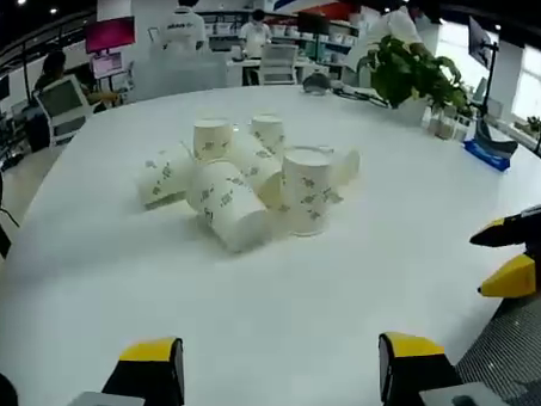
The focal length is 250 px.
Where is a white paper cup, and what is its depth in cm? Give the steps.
Location: (305, 180)
Edge pixels: (282, 191), (331, 191)
Apparent span = 331 - 282 = 49 px
True span ~ 5.2 cm
Depth = focal length * true span / apparent span = 250 * 5.2 / 49 = 26.5 cm
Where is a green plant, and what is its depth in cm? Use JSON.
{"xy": [406, 72], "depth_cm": 59.1}
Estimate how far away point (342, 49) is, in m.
4.512
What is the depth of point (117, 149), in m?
0.471
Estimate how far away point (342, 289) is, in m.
0.230
